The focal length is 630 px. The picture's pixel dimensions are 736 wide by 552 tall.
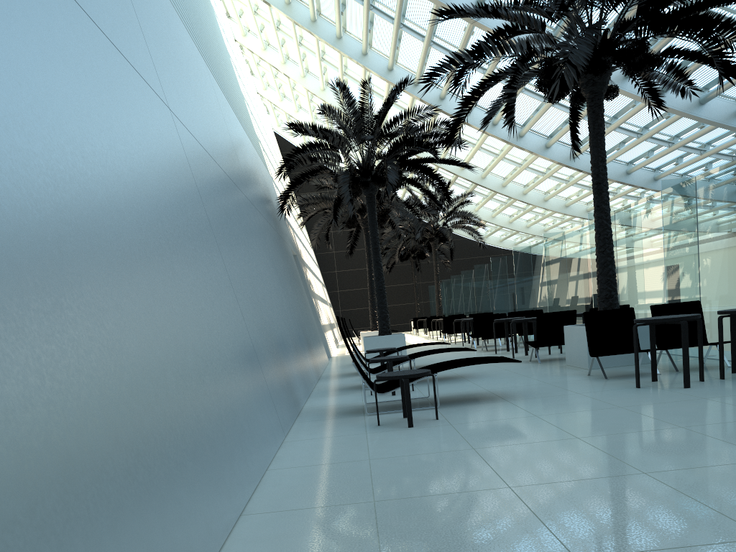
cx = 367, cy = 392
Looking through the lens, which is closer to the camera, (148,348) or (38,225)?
(38,225)

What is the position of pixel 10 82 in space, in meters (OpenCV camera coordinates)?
(-1.44, -1.25, 2.52)

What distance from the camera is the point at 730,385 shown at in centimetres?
665

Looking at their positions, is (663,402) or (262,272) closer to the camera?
(663,402)

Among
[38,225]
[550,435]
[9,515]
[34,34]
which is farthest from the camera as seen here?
[550,435]

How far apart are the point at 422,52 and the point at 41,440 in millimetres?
19141

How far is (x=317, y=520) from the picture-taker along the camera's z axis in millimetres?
3506

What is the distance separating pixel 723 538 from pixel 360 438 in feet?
11.5

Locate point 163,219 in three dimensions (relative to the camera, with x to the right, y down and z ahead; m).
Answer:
(-1.39, -1.17, 4.25)

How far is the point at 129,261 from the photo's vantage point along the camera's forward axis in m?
3.24

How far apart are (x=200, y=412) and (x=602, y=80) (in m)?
8.65

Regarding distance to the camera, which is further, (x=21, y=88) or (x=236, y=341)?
(x=236, y=341)

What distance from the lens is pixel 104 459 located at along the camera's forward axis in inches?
88.7

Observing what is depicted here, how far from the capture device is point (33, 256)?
2.22m

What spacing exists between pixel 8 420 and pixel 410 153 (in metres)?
14.3

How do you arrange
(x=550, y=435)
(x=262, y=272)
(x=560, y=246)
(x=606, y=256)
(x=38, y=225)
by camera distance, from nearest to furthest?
1. (x=38, y=225)
2. (x=550, y=435)
3. (x=262, y=272)
4. (x=606, y=256)
5. (x=560, y=246)

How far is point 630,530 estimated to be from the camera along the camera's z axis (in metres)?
2.89

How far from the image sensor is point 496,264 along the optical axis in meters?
20.4

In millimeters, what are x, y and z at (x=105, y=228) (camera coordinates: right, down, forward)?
(-1281, -801, 3055)

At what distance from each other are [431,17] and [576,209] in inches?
527

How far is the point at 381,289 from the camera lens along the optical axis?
15.3 meters

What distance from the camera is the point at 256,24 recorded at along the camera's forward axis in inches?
932

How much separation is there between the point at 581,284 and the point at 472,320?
4374mm
